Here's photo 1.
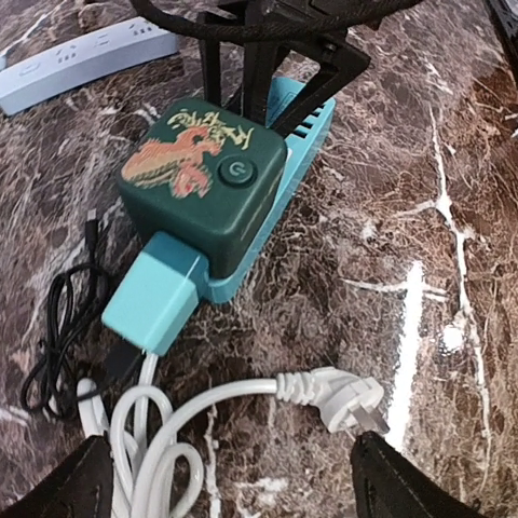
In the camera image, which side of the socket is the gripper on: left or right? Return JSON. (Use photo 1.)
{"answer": "right"}
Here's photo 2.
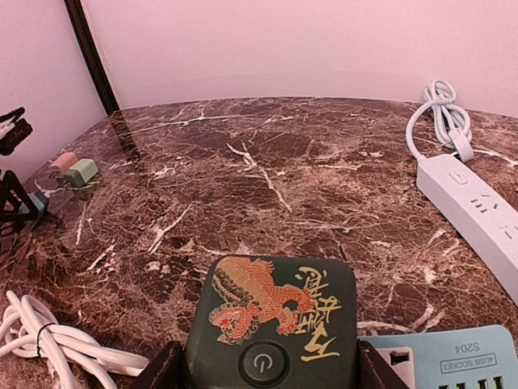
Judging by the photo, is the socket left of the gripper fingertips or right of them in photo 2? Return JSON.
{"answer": "right"}
